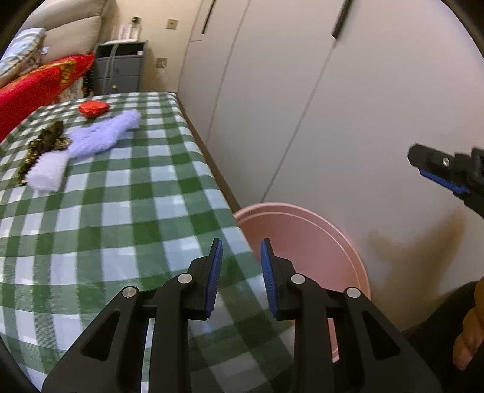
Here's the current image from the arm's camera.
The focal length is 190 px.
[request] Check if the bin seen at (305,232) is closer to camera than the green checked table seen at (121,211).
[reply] Nope
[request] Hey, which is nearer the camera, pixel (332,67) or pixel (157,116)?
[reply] pixel (332,67)
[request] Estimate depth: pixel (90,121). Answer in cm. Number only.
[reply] 26.4
